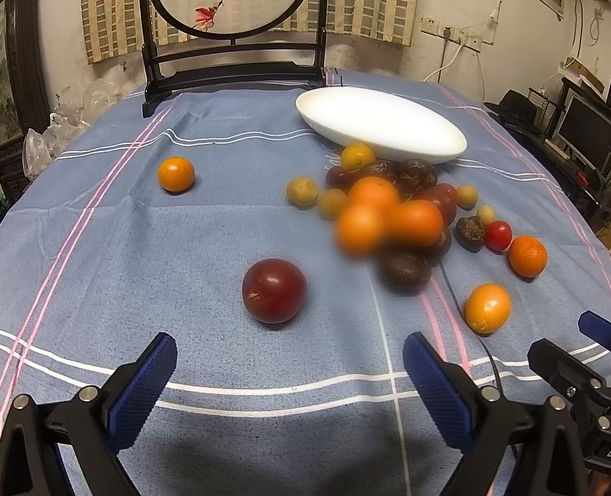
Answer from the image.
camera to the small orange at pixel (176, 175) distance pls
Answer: 244 mm
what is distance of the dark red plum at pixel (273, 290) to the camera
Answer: 154 mm
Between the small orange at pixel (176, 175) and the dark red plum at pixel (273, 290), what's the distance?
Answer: 170 mm
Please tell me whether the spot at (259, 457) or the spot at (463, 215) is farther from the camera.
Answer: the spot at (463, 215)
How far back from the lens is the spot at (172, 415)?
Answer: 123 mm
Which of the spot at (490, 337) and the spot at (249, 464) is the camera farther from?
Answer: the spot at (490, 337)
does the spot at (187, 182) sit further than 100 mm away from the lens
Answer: yes
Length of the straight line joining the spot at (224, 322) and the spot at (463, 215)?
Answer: 260 mm
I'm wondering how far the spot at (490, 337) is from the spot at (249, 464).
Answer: 184 mm
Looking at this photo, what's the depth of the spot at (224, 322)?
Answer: 169 mm
